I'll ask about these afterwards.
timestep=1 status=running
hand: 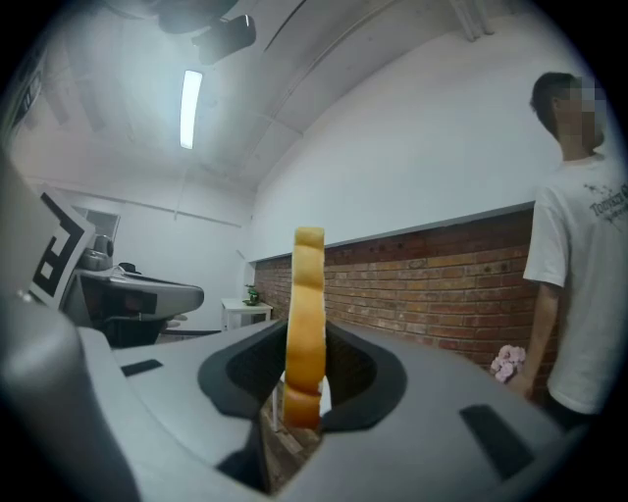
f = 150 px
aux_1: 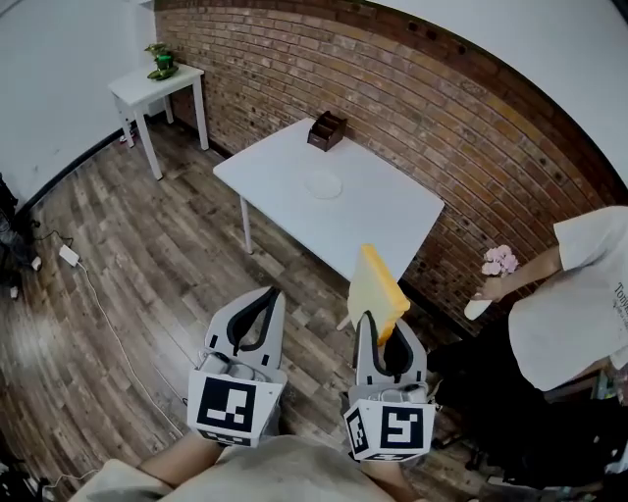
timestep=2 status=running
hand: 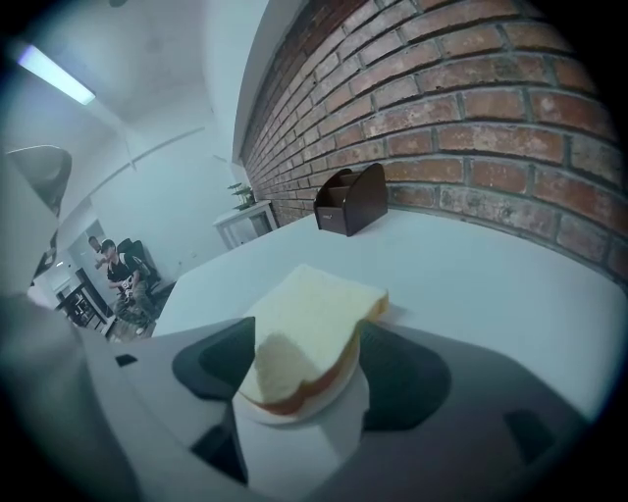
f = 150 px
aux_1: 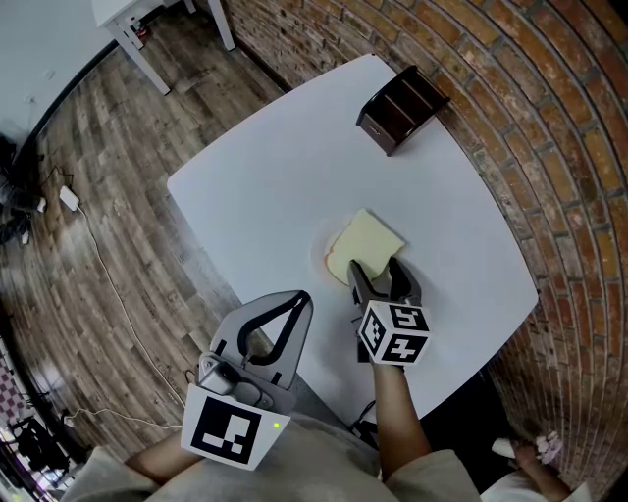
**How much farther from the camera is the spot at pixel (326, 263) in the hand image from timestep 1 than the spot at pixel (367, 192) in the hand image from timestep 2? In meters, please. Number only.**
0.99

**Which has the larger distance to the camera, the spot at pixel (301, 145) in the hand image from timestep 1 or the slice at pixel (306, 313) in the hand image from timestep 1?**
spot at pixel (301, 145) in the hand image from timestep 1

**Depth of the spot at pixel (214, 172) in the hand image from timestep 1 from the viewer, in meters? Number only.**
2.47

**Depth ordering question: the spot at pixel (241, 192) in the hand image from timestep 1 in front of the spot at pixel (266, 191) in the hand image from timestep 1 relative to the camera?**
no

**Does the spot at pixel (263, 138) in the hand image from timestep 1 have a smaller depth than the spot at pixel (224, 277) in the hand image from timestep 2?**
no

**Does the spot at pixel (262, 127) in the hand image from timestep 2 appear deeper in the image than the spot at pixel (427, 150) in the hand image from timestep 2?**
yes

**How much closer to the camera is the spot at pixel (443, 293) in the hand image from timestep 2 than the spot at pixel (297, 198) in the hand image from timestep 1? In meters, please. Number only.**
1.41

